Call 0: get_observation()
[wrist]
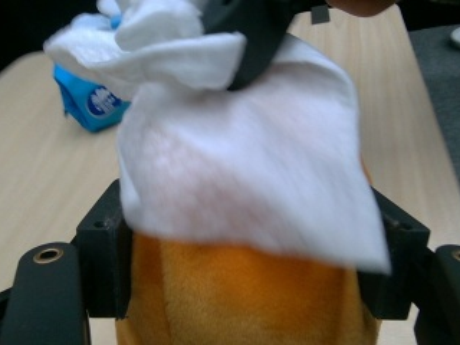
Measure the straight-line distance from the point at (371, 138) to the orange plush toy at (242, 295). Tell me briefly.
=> Estimated: 20.4 cm.
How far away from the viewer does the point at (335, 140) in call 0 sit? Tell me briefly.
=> The camera is 7.9 cm from the point at (335, 140) in call 0.
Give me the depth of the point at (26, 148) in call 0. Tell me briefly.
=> The point at (26, 148) in call 0 sits about 32.8 cm away.
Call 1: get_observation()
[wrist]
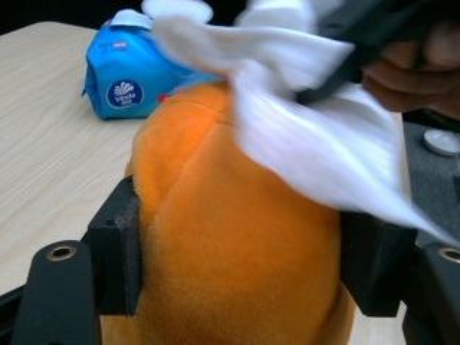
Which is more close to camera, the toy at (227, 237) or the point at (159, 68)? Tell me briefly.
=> the toy at (227, 237)
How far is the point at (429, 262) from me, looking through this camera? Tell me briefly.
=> Maybe 6.7 cm.
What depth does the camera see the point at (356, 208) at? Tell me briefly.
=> That's 7.7 cm.
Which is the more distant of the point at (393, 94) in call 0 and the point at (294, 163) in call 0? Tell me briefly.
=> That would be the point at (393, 94) in call 0.
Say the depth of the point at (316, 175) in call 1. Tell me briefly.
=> The camera is 7.6 cm from the point at (316, 175) in call 1.
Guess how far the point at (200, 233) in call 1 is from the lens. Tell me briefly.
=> Approximately 7.9 cm.
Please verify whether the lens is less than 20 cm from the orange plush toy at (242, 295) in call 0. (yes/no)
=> Yes
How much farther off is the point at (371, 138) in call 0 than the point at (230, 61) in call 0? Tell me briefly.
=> 16.7 cm behind.
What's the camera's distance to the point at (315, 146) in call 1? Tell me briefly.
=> Approximately 7.5 cm.
